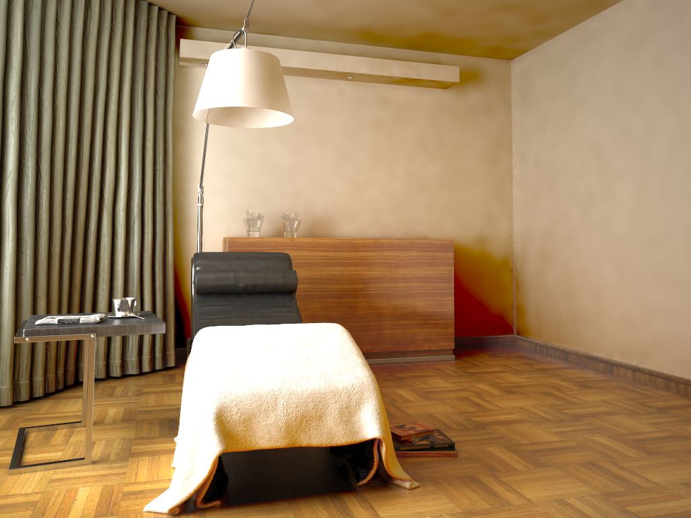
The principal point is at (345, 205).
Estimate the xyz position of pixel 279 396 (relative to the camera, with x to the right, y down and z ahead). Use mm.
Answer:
(-217, 633, 1969)

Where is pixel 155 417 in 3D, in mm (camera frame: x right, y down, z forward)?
(-926, 1033, 2905)

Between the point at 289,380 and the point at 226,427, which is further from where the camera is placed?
the point at 289,380

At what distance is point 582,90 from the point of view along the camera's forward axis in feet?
14.2

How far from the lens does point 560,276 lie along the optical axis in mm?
4502

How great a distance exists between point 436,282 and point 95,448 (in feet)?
8.65

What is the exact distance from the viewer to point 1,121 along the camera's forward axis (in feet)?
10.1

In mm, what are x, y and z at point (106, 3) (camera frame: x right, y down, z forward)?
(-1488, -1259, 3707)

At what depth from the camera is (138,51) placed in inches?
155

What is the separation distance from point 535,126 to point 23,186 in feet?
12.2

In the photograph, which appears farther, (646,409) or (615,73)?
(615,73)

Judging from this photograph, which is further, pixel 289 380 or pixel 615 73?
pixel 615 73

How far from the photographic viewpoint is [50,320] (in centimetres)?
236

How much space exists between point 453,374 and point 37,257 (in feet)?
8.58

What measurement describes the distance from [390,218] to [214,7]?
2.07 meters

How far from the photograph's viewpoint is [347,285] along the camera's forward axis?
13.9 ft

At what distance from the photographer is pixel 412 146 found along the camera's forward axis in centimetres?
491

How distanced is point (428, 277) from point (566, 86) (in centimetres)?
178

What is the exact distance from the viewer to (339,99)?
476 cm

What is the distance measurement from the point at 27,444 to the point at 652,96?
383cm

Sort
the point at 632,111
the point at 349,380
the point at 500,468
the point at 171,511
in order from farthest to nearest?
the point at 632,111, the point at 500,468, the point at 349,380, the point at 171,511

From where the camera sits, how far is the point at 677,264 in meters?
3.47

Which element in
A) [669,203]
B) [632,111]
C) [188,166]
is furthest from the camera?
[188,166]
